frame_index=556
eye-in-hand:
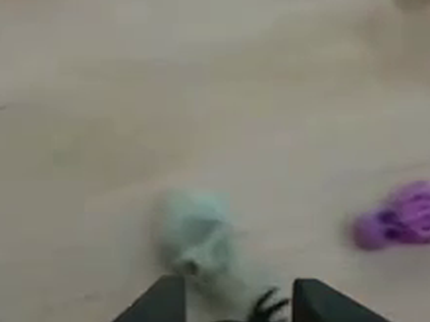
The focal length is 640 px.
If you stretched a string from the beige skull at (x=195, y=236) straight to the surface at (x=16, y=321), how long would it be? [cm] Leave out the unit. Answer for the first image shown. 5.4
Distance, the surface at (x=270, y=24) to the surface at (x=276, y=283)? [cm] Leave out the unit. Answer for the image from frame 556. 8.0
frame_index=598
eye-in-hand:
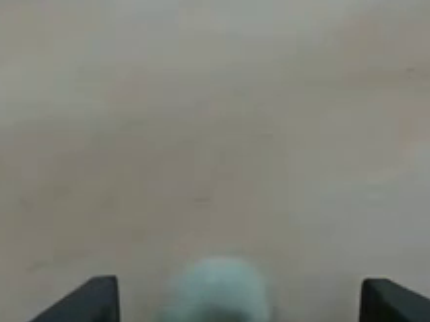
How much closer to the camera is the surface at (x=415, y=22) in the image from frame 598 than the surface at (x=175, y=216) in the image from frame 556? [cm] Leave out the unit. 4.8
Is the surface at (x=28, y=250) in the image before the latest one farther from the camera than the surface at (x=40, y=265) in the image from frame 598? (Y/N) Y
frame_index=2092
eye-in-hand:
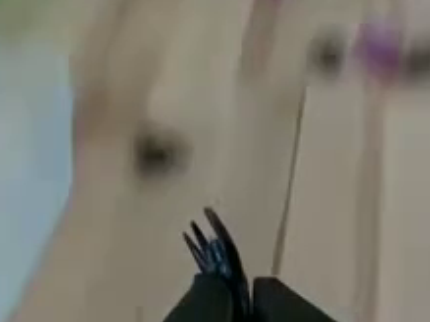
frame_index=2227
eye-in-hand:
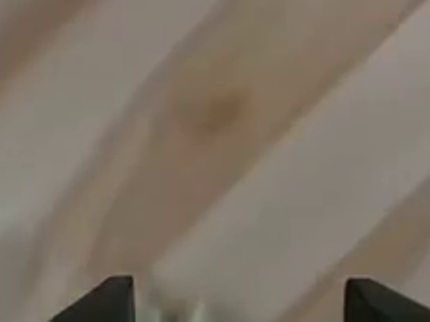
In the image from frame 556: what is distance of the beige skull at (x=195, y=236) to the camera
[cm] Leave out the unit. 18.1
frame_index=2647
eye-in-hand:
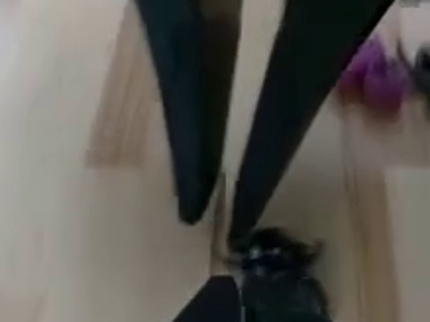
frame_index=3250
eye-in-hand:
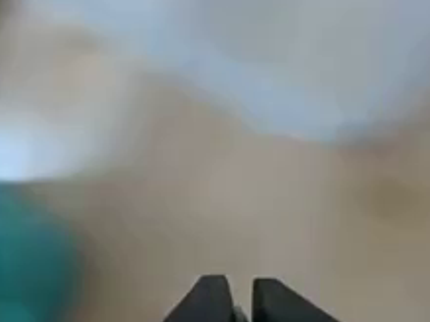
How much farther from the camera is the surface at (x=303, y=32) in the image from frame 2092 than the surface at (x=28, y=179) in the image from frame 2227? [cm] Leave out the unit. 22.5
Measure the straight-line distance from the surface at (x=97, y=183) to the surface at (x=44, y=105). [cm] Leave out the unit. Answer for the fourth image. 2.8
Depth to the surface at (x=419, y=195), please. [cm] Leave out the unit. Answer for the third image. 32.0
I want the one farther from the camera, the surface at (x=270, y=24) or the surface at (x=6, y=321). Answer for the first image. surface at (x=270, y=24)
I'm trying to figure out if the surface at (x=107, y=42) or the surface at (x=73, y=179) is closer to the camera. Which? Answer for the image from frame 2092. surface at (x=73, y=179)
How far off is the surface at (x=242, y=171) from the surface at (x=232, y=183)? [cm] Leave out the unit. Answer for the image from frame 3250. 0.7
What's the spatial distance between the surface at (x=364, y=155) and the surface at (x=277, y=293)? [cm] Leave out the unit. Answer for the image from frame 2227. 5.3
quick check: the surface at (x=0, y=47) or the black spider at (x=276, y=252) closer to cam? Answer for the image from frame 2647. black spider at (x=276, y=252)
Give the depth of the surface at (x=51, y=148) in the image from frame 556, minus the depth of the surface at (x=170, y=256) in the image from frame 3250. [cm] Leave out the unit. -10.2
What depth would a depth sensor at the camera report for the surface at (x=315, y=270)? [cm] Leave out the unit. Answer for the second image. 11.8
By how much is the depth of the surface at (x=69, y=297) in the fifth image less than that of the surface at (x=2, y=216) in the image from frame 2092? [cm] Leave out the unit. 15.1
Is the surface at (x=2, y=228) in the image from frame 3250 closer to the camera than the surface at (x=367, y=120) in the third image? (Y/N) Y
